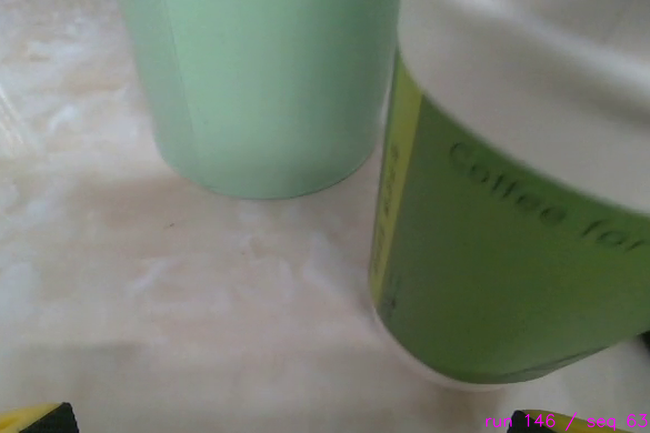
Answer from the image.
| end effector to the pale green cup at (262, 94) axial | 80 millimetres. |
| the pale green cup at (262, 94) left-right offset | Left: 10 millimetres. |
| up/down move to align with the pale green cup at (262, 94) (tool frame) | Up: 61 millimetres. |
